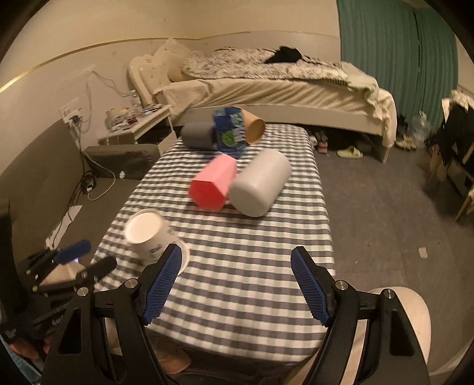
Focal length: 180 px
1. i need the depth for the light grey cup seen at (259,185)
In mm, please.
approx. 246 mm
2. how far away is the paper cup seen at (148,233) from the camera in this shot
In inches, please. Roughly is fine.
approx. 7 in
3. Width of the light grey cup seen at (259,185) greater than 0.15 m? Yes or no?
no
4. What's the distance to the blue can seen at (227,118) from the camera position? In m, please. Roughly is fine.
approx. 0.34 m
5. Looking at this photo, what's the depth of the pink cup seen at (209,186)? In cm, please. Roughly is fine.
approx. 27 cm
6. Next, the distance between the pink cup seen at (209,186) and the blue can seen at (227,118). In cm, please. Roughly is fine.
approx. 16 cm
